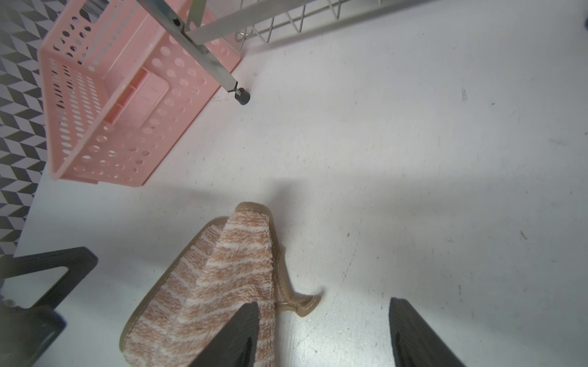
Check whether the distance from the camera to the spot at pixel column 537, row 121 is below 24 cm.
Yes
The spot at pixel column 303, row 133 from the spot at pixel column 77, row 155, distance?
25.4 cm
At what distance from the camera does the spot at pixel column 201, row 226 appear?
23.1 cm
